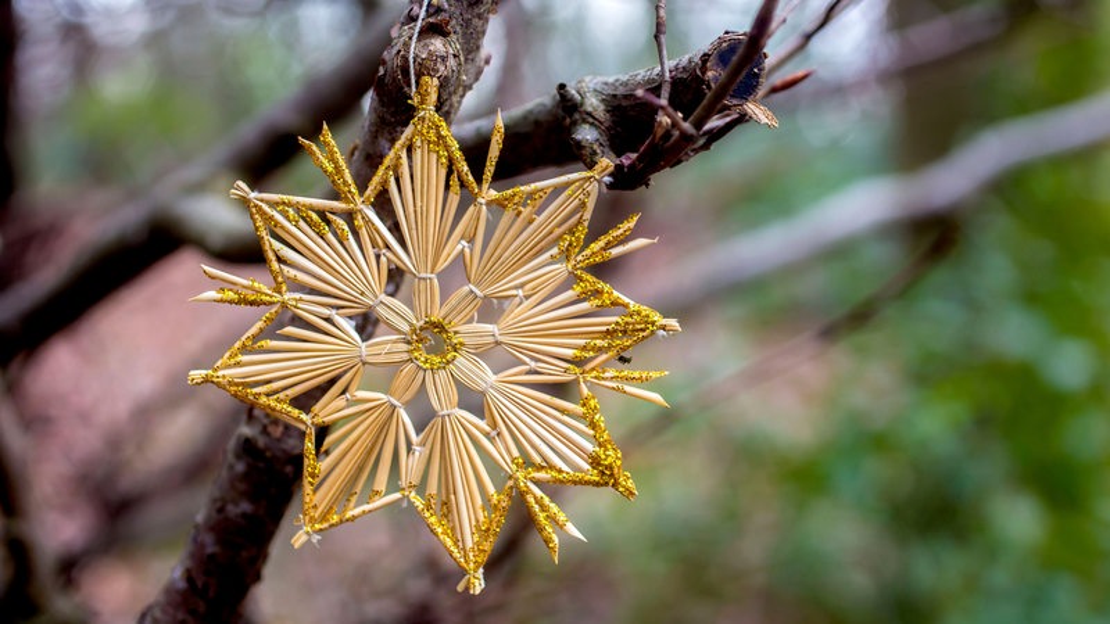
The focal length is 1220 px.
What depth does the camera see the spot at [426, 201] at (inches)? 8.9in
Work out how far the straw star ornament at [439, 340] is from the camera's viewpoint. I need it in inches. 9.4in
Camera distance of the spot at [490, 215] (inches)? 9.0in
